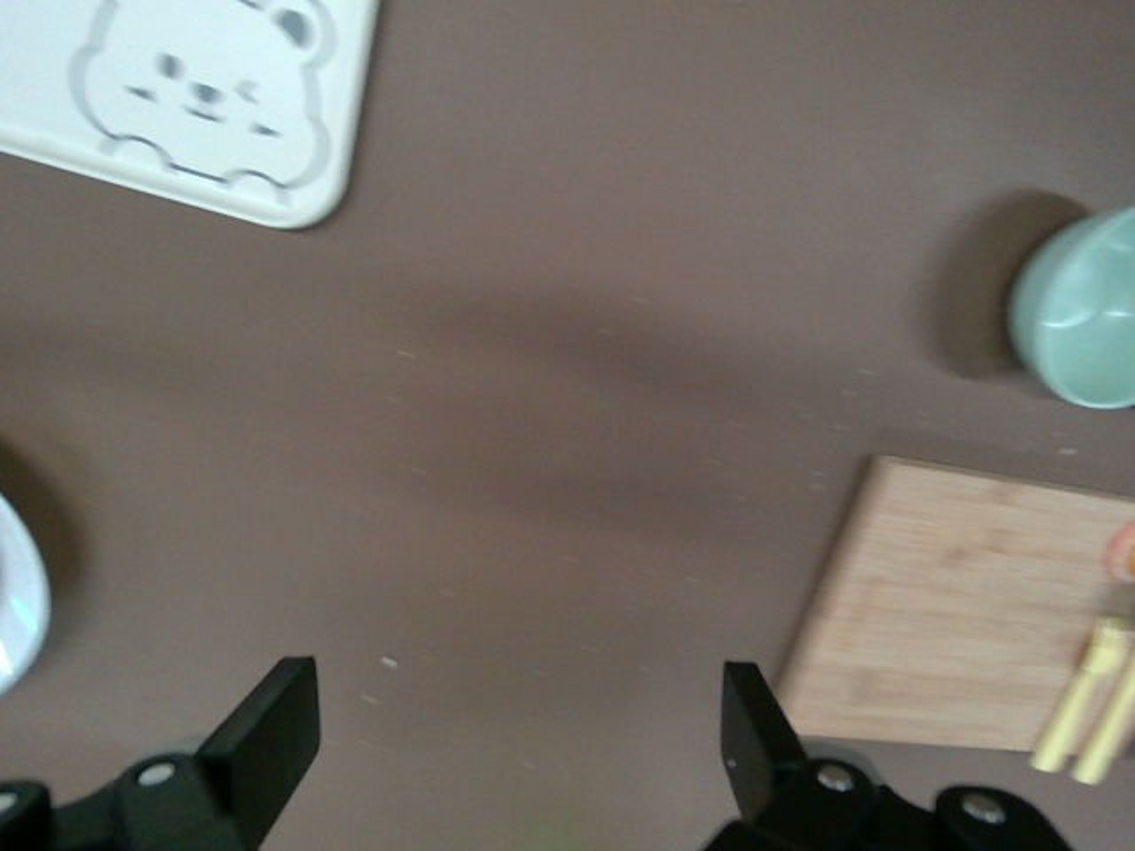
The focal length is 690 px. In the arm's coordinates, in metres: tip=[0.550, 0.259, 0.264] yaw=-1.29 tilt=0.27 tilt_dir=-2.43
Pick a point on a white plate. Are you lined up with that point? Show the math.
White plate: pixel (25, 598)
Spot straight below the gripper: (497, 372)
Gap right in the picture ≈ -0.283 m
Gap up in the picture ≈ -0.115 m
Picture right, in the arm's axes = (cos(yaw), sin(yaw)) = (cos(-1.29), sin(-1.29)) = (0.277, -0.961)
Picture up, in the arm's axes = (-sin(yaw), cos(yaw)) = (0.961, 0.277)
Move = gap right · picture right + gap up · picture up = -0.283 · (0.277, -0.961) + (-0.115) · (0.961, 0.277) = (-0.189, 0.240) m
Target = tip + move = (0.550, 0.259) + (-0.189, 0.240) = (0.361, 0.499) m
Length of the move = √((-0.189)² + 0.240²) = 0.305 m
Lined up (within 0.02 m)? 0.305 ≥ 0.02, so no
